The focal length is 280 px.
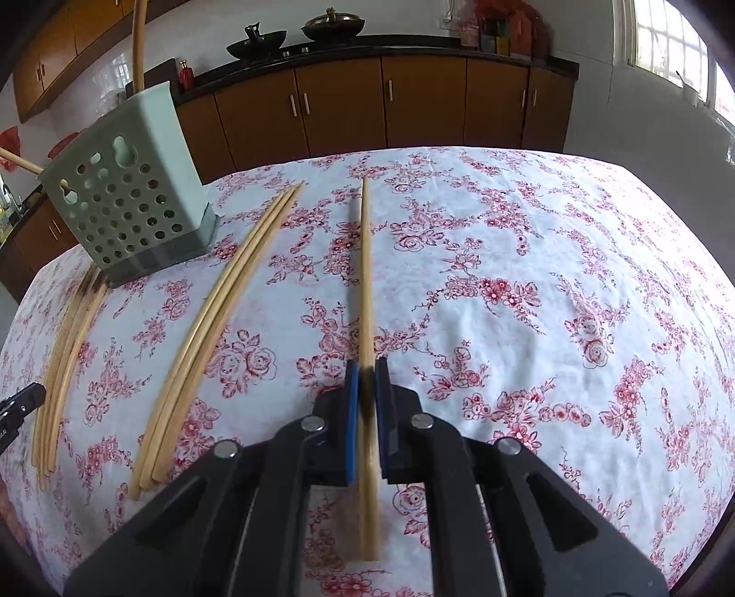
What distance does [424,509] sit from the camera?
8.6 centimetres

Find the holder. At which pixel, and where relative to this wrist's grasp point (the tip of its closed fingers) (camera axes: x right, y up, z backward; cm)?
(133, 202), offset (-17.0, 10.7, -1.5)

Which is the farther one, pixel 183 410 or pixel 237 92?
pixel 237 92

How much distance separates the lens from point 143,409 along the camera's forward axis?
11.5cm

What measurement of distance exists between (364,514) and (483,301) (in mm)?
122

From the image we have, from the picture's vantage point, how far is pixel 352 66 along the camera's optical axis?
883 millimetres

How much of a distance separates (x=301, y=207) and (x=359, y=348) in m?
0.147

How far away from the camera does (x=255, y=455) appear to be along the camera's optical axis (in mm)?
65

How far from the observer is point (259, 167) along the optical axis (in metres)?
0.286

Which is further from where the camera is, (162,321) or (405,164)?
(405,164)

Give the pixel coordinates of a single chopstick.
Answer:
(365,257)

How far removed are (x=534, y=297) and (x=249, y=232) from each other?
20.7 centimetres

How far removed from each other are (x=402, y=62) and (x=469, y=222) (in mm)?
1186

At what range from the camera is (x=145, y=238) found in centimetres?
17.0

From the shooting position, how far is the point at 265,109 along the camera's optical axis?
963mm

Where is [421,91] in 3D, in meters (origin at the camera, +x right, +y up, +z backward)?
(0.246, 0.939, -1.000)

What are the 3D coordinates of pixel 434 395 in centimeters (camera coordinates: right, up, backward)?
(3.0, -4.2, -11.8)

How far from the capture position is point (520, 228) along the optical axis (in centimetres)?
19.2

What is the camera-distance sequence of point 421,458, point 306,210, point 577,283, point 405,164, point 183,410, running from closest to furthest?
point 421,458 < point 183,410 < point 577,283 < point 306,210 < point 405,164
